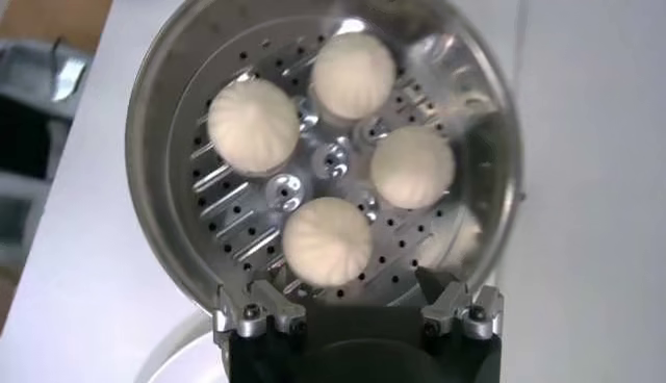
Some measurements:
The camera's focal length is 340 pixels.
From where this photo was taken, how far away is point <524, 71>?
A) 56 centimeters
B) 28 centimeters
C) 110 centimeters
A) 56 centimeters
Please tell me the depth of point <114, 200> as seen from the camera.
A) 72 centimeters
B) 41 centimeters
B) 41 centimeters
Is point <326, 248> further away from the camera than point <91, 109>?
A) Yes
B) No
B) No
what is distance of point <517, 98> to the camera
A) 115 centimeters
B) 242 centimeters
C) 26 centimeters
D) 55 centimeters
D) 55 centimeters
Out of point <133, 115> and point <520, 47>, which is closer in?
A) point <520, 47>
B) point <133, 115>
B) point <133, 115>
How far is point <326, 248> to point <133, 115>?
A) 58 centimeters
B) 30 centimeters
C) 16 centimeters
C) 16 centimeters
